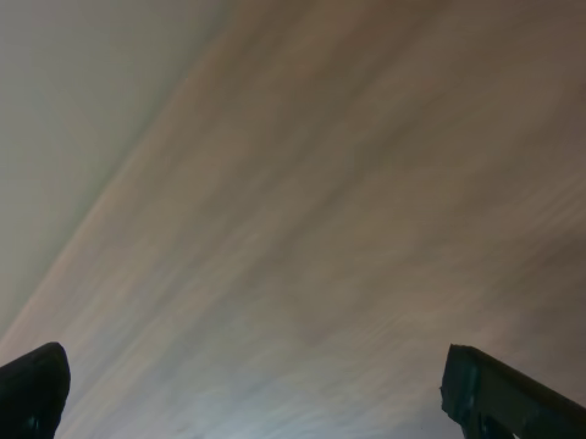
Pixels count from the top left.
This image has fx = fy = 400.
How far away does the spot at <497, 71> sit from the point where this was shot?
18 centimetres
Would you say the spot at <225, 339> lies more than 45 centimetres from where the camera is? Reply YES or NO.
NO
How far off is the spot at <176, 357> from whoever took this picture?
25 centimetres
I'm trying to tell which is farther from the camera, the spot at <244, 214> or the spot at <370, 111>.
the spot at <244, 214>
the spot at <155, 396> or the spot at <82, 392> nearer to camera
the spot at <155, 396>
